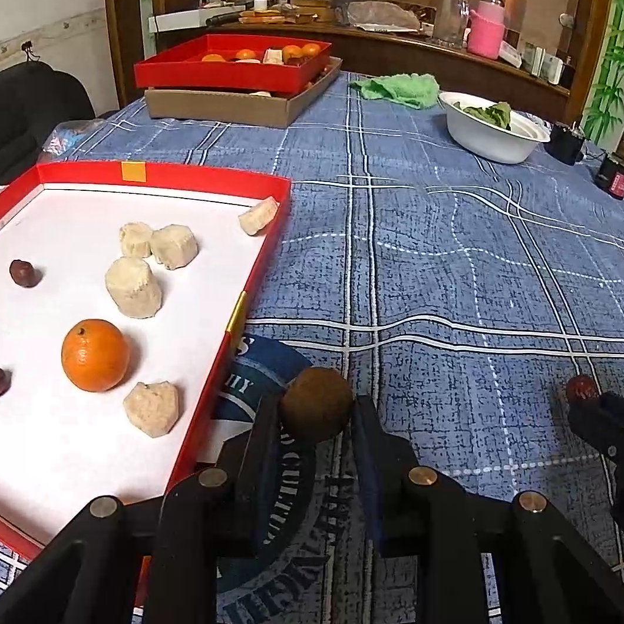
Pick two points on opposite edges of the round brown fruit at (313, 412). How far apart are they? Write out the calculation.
True size ≈ 2.5 cm
Opposite edges: (305, 438), (327, 368)
Size in the image = sqrt((327 - 305)^2 + (438 - 368)^2) = 73 px
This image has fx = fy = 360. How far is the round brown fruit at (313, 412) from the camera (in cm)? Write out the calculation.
Depth = focal length * true size / size in the image = 360 * 2.5 / 73 = 12.3 cm
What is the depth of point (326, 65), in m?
0.497
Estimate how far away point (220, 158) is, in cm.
31.9
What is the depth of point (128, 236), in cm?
20.9
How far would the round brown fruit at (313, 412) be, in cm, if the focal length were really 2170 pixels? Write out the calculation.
Depth = focal length * true size / size in the image = 2170 * 2.5 / 73 = 74.3 cm
